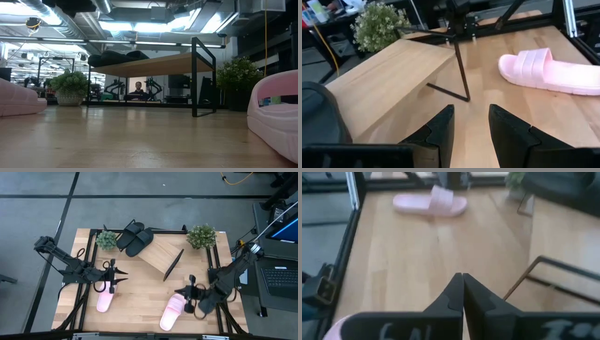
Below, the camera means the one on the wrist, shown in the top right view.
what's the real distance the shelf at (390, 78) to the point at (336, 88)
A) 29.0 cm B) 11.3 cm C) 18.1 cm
B)
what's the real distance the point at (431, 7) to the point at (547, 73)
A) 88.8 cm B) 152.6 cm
A)
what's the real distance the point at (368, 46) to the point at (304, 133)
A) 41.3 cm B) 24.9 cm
A)
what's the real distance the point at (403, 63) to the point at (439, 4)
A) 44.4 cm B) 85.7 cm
B)
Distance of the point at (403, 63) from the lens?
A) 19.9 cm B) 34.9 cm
B)
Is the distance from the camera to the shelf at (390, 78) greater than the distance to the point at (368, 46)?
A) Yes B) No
B)
